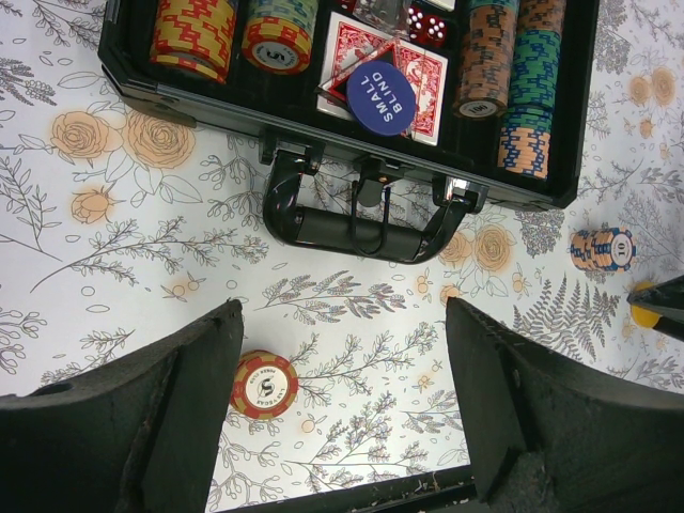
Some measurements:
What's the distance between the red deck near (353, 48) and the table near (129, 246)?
They're about 0.184 m apart.
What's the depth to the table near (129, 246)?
0.242 m, roughly.
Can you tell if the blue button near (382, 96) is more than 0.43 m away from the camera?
nope
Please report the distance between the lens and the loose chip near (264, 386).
Its depth is about 0.255 m.
